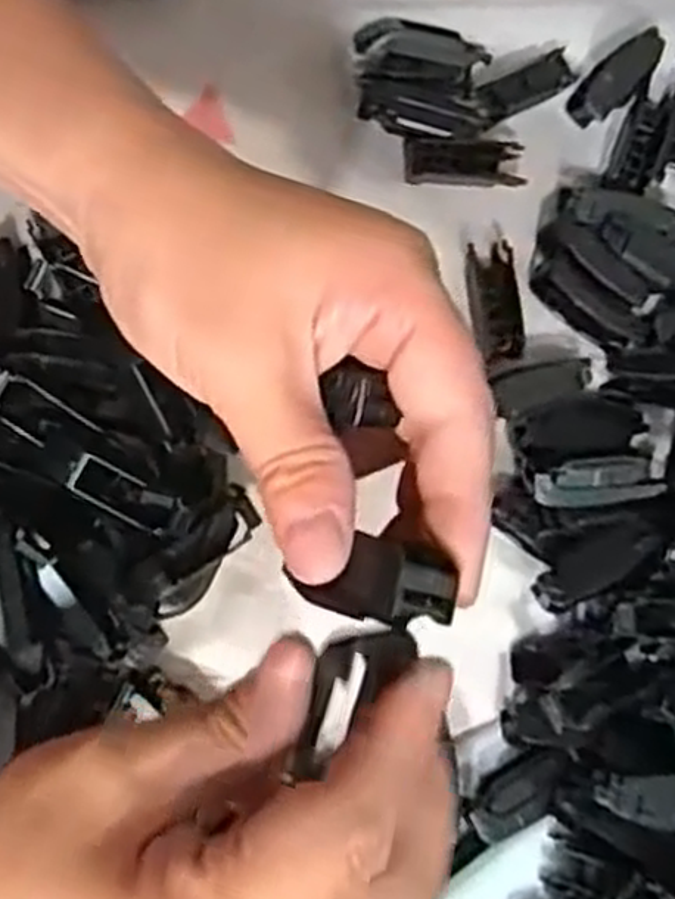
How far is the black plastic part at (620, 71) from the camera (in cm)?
42.6
